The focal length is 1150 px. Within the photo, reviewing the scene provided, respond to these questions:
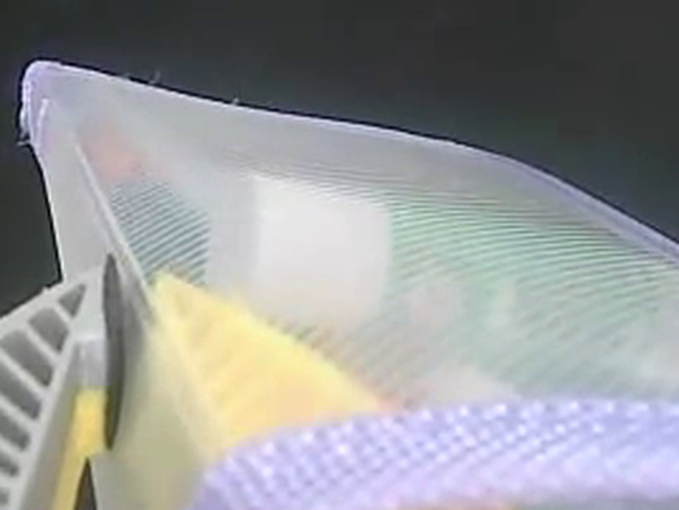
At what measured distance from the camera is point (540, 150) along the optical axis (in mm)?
248

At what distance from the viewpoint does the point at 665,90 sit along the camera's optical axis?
0.251 metres

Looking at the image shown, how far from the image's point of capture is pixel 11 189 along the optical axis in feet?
0.709

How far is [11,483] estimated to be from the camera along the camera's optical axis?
10.2 centimetres

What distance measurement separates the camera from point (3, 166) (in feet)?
0.702

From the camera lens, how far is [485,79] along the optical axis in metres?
0.240

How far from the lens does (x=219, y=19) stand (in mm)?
219

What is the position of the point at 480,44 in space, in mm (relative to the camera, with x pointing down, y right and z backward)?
(-43, 29, -237)

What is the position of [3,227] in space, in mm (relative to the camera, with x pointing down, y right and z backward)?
(-5, -64, -217)

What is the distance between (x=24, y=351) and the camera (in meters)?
0.121

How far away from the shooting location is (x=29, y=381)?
0.379 ft

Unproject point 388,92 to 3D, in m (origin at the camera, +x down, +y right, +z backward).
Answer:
(-0.033, 0.010, -0.234)
